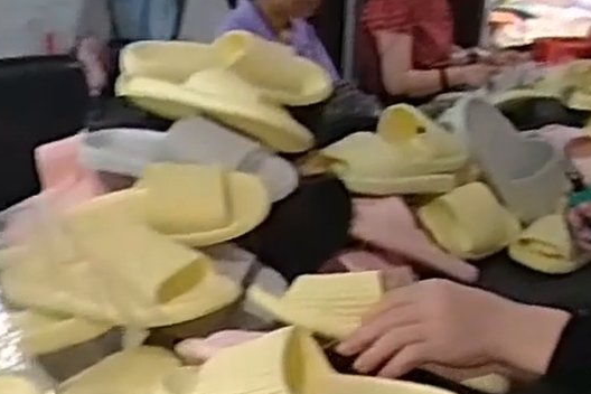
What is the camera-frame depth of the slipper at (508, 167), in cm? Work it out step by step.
Edges: (463, 101), (560, 209)
Physical size across the line of sight ~ 23.3 cm
Apparent size = sqrt((560 - 463)**2 + (209 - 101)**2) = 145 px
Focal length ~ 850 px
Depth = focal length * physical size / apparent size = 850 * 23.3 / 145 = 136.6 cm
